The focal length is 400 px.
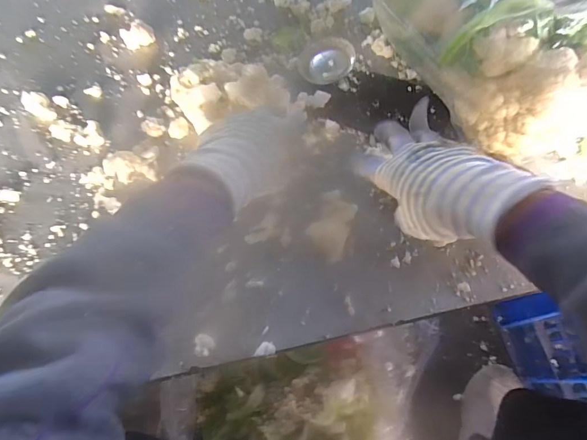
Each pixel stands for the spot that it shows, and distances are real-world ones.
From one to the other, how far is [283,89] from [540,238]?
0.299m

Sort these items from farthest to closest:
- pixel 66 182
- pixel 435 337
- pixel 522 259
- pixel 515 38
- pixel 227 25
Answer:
1. pixel 435 337
2. pixel 227 25
3. pixel 66 182
4. pixel 515 38
5. pixel 522 259

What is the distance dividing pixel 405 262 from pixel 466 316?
35.8 cm

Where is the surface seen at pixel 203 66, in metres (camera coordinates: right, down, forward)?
(-0.093, -0.159, 0.403)

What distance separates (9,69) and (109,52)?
124mm

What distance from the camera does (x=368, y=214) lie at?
39.4 centimetres

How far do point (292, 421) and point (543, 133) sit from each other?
18.08 inches

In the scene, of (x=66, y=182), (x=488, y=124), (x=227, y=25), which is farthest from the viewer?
(x=227, y=25)

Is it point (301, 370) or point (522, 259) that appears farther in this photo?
point (301, 370)

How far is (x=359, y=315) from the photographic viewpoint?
0.359 metres

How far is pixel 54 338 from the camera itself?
17.2cm

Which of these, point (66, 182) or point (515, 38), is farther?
point (66, 182)

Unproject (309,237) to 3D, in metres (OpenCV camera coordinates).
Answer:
(0.015, 0.017, 0.383)

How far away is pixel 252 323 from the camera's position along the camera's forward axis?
0.355 metres

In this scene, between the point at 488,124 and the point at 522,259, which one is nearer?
the point at 522,259

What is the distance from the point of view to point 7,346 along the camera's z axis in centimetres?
16.8

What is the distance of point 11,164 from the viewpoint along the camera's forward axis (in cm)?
41.5

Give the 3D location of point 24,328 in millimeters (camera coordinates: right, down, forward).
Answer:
(-122, 49, 173)

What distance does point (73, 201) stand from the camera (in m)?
0.402

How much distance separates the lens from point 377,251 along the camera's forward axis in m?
0.383

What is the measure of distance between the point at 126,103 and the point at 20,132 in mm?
123

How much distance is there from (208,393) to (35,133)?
435 millimetres

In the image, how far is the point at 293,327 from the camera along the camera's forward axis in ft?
1.166
